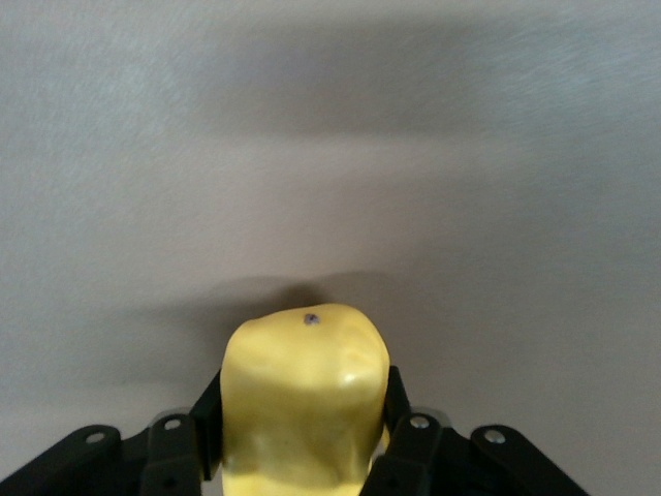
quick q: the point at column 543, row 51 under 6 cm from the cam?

no

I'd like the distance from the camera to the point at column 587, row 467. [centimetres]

Roughly 18.3 cm from the viewpoint.

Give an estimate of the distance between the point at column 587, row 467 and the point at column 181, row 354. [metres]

0.188 m or so.

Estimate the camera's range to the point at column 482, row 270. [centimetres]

It's 14.5 cm away.

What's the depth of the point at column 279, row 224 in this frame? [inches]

About 5.4 in.

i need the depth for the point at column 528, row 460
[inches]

It's about 3.8 in away.

